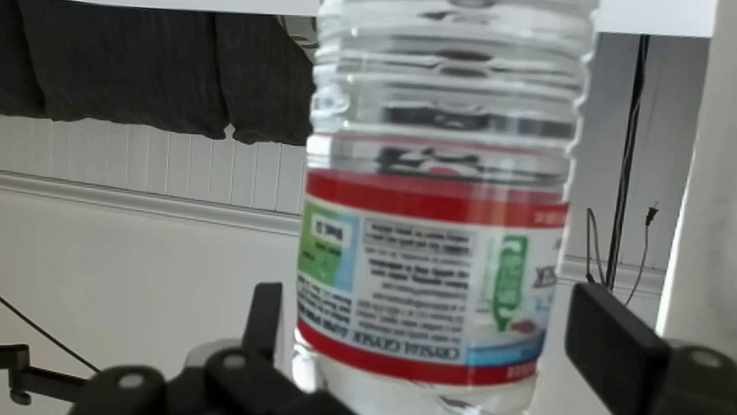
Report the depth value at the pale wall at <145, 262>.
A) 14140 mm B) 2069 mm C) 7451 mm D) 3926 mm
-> B
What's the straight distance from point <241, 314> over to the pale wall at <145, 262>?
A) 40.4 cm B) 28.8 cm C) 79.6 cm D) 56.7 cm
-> A
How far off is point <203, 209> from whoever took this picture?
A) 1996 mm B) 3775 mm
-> A
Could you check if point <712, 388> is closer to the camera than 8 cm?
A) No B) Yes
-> A
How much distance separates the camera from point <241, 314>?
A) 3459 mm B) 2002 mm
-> B
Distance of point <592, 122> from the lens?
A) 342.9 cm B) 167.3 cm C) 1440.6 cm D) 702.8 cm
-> B
